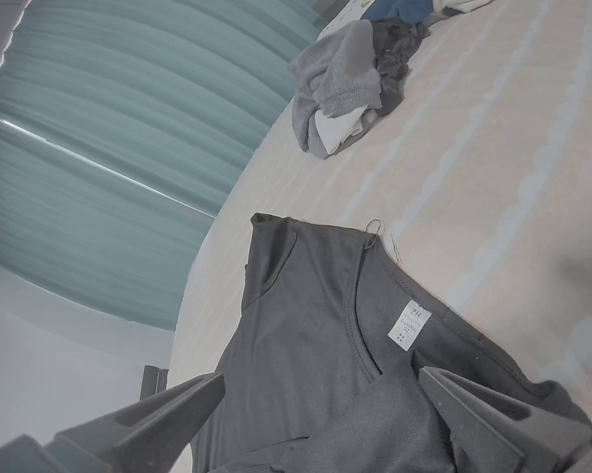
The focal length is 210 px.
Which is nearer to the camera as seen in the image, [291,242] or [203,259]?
[291,242]

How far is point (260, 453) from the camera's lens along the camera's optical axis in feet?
0.543

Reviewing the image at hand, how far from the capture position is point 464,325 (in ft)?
0.319

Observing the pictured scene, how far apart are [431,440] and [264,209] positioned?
1.622 feet

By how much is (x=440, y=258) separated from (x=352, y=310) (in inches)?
3.28

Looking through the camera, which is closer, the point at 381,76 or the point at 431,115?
the point at 431,115

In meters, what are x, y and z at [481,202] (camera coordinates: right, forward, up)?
(0.132, 0.122, 0.029)

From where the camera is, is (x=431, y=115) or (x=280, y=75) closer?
(x=431, y=115)

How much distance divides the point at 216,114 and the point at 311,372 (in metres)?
1.547

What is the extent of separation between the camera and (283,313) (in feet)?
0.841

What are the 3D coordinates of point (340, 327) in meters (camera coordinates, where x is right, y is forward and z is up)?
(0.038, 0.173, -0.079)

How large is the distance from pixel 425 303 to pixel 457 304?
22mm

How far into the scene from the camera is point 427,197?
0.538 ft

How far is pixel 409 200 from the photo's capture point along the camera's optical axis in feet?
0.586

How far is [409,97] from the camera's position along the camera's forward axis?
0.797ft

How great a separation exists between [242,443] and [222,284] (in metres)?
0.403

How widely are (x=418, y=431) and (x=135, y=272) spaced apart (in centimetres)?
231.1

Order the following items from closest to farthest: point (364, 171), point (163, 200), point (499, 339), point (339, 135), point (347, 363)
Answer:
point (499, 339), point (347, 363), point (364, 171), point (339, 135), point (163, 200)

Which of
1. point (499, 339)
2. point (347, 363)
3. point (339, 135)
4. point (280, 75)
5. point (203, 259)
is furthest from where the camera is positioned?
point (280, 75)

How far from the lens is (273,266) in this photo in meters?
0.307

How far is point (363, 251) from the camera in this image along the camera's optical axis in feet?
0.616

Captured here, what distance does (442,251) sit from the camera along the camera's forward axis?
0.439 feet

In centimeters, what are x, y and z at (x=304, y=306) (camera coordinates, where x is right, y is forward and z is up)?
(0.9, 22.6, -7.7)
